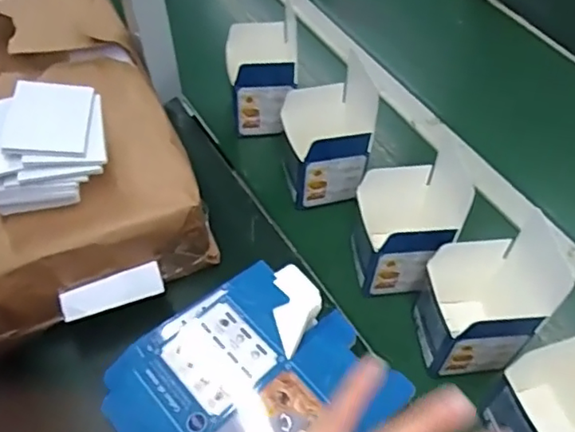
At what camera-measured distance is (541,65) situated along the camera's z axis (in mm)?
873

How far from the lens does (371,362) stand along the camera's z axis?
332 mm

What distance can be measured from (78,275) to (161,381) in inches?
7.25

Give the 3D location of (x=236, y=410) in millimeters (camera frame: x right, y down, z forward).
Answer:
(-37, 141, 428)

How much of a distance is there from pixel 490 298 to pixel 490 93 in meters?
0.357

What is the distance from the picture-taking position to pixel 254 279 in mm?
499

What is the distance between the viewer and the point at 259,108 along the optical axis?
2.438 feet

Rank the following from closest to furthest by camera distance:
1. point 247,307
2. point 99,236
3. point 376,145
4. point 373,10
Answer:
point 247,307 → point 99,236 → point 376,145 → point 373,10

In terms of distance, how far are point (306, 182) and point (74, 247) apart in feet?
0.853

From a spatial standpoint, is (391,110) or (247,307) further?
(391,110)

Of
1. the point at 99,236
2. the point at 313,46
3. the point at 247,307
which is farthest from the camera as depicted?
the point at 313,46

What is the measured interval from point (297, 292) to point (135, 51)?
0.392 metres

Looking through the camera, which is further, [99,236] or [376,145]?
[376,145]

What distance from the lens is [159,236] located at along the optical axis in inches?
22.98

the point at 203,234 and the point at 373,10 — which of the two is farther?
the point at 373,10

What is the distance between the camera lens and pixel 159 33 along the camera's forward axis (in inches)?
27.87

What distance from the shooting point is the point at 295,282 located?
49.7cm

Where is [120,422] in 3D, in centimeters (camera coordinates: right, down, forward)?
(-12.1, 14.9, 42.6)

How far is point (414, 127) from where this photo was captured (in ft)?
2.601

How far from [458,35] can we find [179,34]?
44.0cm

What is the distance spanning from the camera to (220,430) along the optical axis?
0.421 m

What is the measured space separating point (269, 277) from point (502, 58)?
0.602 meters

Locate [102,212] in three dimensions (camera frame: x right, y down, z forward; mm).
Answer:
(-187, -4, 592)
